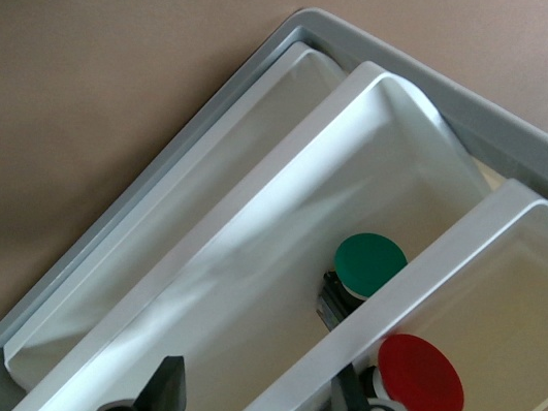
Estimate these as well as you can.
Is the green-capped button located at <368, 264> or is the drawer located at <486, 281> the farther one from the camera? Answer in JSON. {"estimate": "green-capped button"}
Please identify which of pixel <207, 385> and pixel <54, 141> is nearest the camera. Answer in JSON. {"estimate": "pixel <54, 141>"}
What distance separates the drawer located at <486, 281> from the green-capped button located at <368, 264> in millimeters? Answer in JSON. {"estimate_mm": 55}
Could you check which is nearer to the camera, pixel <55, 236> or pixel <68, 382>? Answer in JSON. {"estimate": "pixel <68, 382>"}
